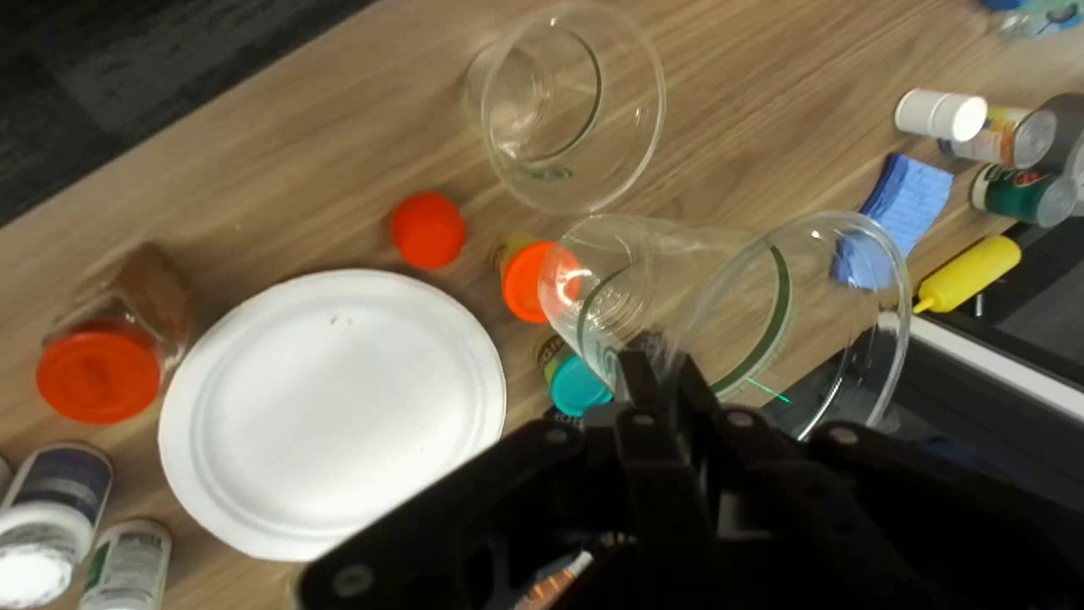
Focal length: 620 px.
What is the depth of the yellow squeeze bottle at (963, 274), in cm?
57.6
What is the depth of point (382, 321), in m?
0.411
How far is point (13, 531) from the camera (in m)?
0.305
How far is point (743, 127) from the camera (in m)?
0.461
